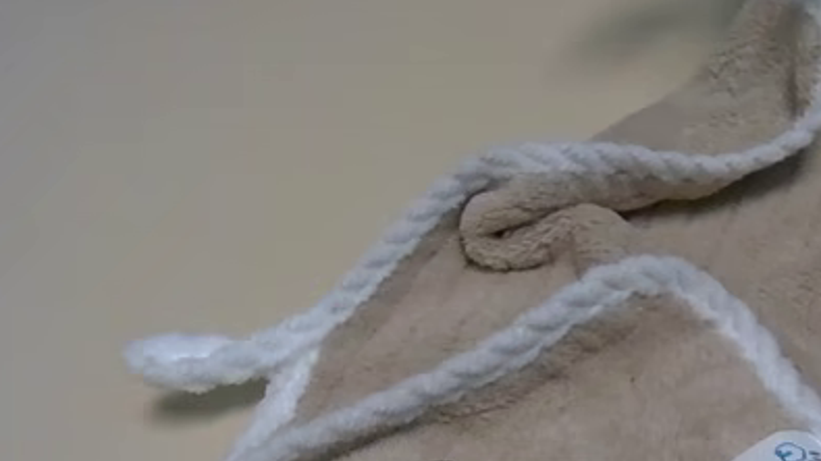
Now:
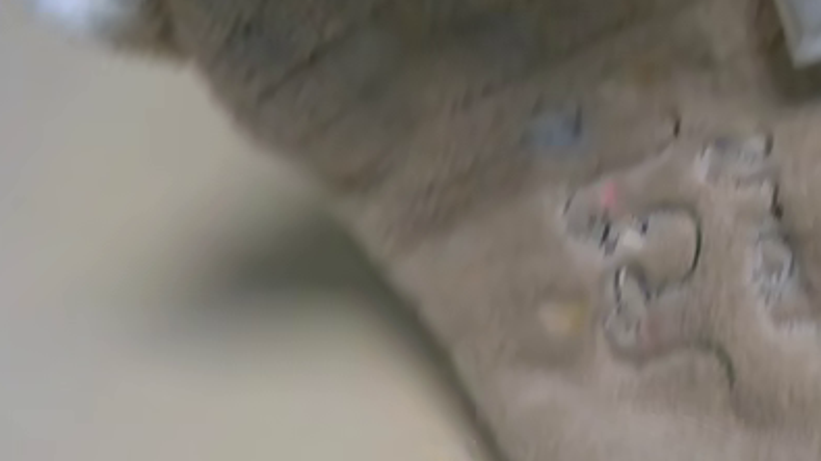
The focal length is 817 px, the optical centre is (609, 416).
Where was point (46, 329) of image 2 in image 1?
[63, 320]
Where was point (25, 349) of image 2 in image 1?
[48, 338]
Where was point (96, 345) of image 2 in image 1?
[109, 326]
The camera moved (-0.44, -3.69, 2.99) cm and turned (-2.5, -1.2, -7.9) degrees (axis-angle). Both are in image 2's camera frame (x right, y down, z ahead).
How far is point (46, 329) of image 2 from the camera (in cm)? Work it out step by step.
In image 1: (63, 320)
Lens distortion: too large to triangulate
Depth ≈ 20.3 cm
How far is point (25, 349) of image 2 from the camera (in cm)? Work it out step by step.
In image 1: (48, 338)
Lens distortion: too large to triangulate
Depth ≈ 19.9 cm
